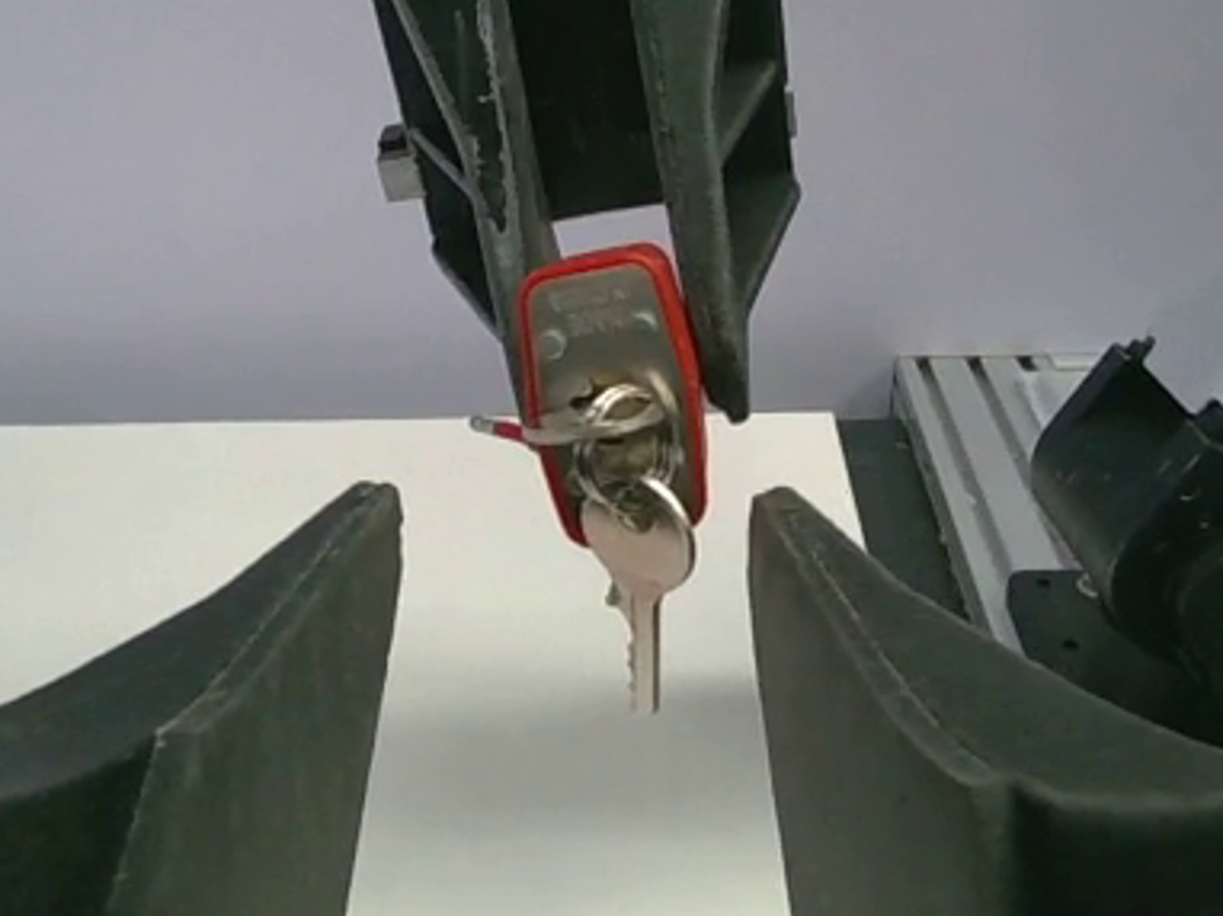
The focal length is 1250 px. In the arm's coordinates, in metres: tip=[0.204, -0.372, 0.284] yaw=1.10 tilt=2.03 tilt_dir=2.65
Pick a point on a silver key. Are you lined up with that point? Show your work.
Silver key: pixel (638, 530)
Going straight down, the gripper lands at: (569, 507)
Gap right in the image ≈ 0.007 m
Gap up in the image ≈ -0.010 m
Image right, in the arm's axes = (cos(yaw), sin(yaw)) = (cos(1.10), sin(1.10)) = (0.454, 0.891)
Image up, in the arm's axes = (-sin(yaw), cos(yaw)) = (-0.891, 0.454)
Move = gap right × image right + gap up × image up = 0.007 × (0.454, 0.891) + (-0.010) × (-0.891, 0.454) = (0.012, 0.002) m
Goal = tip + move = (0.204, -0.372) + (0.012, 0.002) = (0.216, -0.370) m
Length of the move = √(0.012² + 0.002²) = 0.012 m
Lined up (within 0.02 m)? 0.012 < 0.02, so yes
